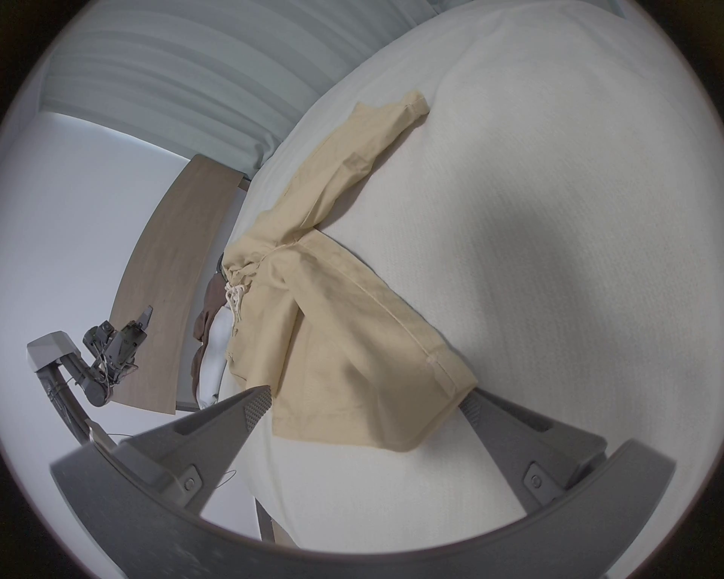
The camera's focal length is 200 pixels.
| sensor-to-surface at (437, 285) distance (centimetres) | 10.4 |
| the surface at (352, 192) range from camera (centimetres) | 19.0 |
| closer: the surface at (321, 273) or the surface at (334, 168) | surface at (321, 273) |
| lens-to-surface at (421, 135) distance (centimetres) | 14.3 |
